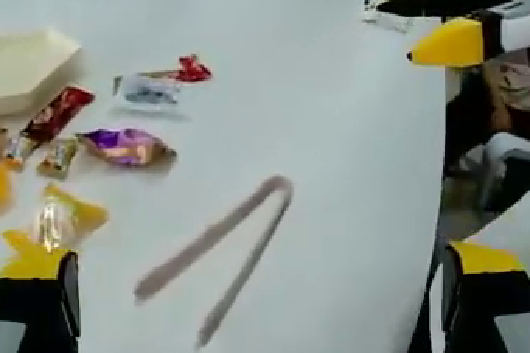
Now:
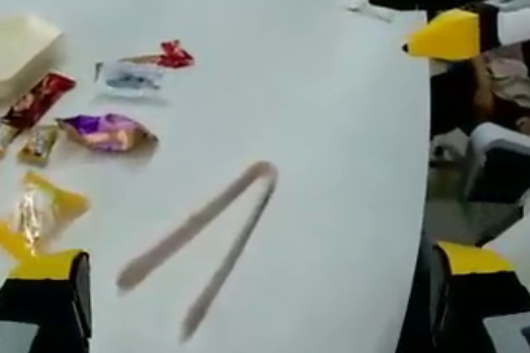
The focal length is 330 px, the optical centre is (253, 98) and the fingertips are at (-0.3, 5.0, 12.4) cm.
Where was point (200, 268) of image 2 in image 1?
[217, 279]
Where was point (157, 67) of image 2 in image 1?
[175, 82]
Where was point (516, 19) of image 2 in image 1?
[520, 25]
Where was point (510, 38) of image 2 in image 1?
[514, 44]
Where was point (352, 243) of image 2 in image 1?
[364, 253]
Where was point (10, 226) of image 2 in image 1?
[30, 237]
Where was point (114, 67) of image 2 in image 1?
[132, 81]
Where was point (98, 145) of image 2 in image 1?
[117, 159]
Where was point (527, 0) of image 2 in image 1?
out of view
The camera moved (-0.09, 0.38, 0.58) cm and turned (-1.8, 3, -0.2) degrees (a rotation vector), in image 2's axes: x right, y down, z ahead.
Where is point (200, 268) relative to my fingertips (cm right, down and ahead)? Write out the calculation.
Match in image 1: (217, 279)
Lens distortion: too large to triangulate
Depth by eye ≈ 18.0 cm
Right of the camera ≈ -3.2 cm
Down from the camera ≈ 10.3 cm
Offset = (right, down, depth) - fingertips = (-3.2, 10.3, 18.0) - (-0.3, 5.0, 12.4) = (-2.9, 5.3, 5.6) cm
Between the fingers? no
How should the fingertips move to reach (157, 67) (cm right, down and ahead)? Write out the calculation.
Match in image 1: (175, 82)
Lens distortion: small
With the camera's turn undone = (175, 82) rotated by (1.8, -3, 0.2) degrees = (156, 71)
Disparity in y = 71 - 67 = 4 px, too small to triangulate
Depth by eye ≈ 34.2 cm
Right of the camera ≈ -10.3 cm
Down from the camera ≈ -3.3 cm
Offset = (right, down, depth) - fingertips = (-10.3, -3.3, 34.2) - (-0.3, 5.0, 12.4) = (-10.0, -8.3, 21.8) cm
Between the fingers? no
